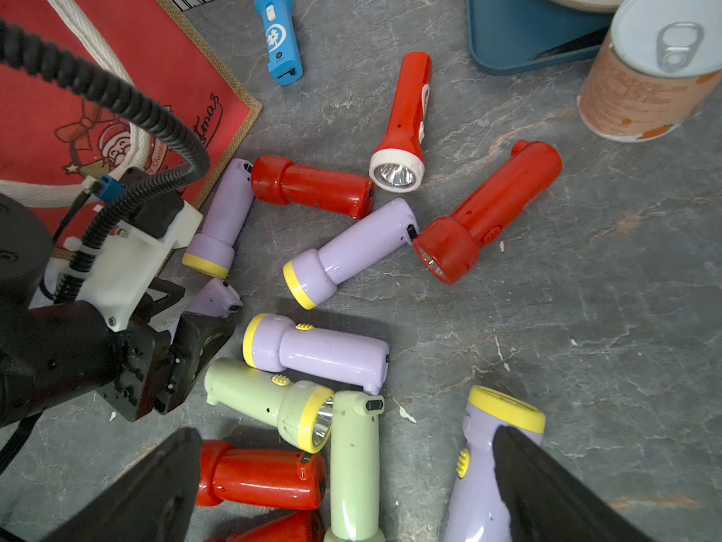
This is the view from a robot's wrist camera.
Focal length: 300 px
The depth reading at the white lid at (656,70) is 19.7 centimetres.
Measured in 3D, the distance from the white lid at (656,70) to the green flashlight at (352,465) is 31.2 centimetres.
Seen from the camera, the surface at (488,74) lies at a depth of 29.5 centimetres.
